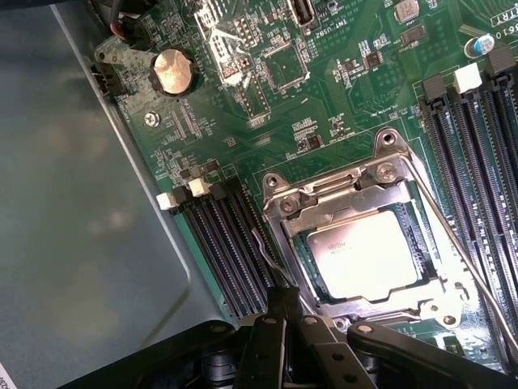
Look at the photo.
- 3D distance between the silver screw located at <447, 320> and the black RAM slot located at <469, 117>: 0.098 m
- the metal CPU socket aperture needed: 0.043 m
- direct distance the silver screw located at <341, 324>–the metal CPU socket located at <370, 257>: 0.043 m
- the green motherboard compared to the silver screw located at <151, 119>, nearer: the green motherboard
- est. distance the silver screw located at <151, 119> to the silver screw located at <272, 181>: 0.070 m
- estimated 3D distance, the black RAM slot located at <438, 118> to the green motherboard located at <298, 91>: 0.058 m
